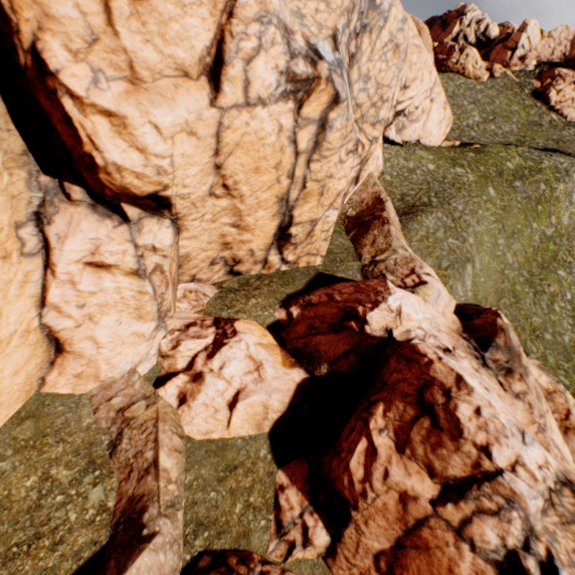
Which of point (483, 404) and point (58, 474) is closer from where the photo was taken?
point (58, 474)

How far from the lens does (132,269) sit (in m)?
12.7

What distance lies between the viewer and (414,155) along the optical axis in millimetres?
33311

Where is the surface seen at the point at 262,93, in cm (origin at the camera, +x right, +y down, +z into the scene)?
(-88, -698, 1144)

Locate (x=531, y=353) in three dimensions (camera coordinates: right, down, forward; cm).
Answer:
(1982, 532, 2590)

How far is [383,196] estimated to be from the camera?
1062 inches

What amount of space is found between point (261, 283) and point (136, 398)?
9.39 metres

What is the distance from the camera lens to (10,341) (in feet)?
36.8

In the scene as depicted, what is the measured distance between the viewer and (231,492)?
1257 cm

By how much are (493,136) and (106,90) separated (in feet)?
194

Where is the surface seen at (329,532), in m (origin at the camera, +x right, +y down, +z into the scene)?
(1.58, 9.20, 12.30)

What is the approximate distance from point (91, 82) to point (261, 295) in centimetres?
1232

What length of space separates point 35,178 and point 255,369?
11.4 metres

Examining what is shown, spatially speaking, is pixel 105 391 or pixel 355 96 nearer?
pixel 105 391

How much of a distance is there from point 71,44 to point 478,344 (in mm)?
24835

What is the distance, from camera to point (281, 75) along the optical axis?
37.5 feet

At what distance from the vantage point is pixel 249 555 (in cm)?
1136

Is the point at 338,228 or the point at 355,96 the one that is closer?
the point at 355,96

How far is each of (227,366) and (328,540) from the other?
762 centimetres

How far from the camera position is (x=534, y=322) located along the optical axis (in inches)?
1119

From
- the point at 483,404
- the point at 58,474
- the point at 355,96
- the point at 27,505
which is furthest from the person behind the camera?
the point at 355,96

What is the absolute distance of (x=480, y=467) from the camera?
11.7 meters

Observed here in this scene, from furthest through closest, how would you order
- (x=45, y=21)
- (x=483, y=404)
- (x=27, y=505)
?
1. (x=483, y=404)
2. (x=27, y=505)
3. (x=45, y=21)
